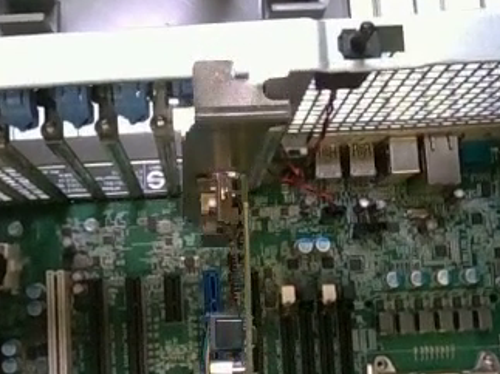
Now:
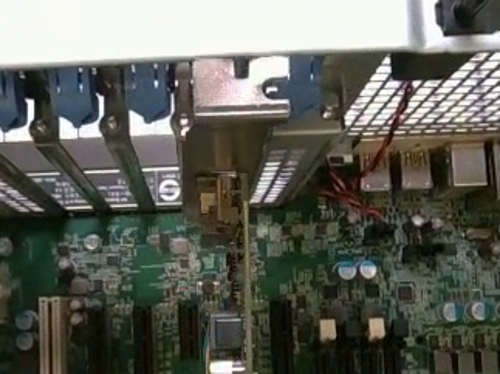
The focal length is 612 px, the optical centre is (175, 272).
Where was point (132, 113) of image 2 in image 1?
[120, 117]
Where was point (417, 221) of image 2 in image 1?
[363, 203]
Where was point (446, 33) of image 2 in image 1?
[346, 57]
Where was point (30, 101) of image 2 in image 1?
[41, 108]
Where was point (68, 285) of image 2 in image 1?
[71, 260]
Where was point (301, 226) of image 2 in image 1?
[267, 209]
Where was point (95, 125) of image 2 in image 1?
[91, 127]
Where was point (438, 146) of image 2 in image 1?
[380, 139]
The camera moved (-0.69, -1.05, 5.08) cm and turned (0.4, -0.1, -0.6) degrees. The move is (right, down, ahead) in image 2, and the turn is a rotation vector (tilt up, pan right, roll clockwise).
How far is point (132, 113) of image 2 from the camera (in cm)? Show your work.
Same point in image 1: (120, 117)
Lens distortion: small
With the camera's turn undone = (120, 117) rotated by (-0.4, 0.1, 0.6) degrees = (123, 121)
Shift in x = 123 - 132 = -9 px, too small to triangulate
Depth by eye: about 17.2 cm
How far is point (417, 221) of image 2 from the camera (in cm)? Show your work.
Same point in image 1: (363, 203)
Lens distortion: small
With the camera's turn undone = (363, 203) rotated by (-0.4, 0.1, 0.6) degrees = (365, 209)
Shift in x = 365 - 417 = -52 px
Pixels from centre = 365 - 175 = 190 px
Depth = (focal length * move right - pixels from centre * move ahead) / shift = (612 * (-0.69) - 190 * 5.08) / (-52) = (-422.28 - 965.2) / (-52) = -1387.48 / (-52) = 26.7 cm
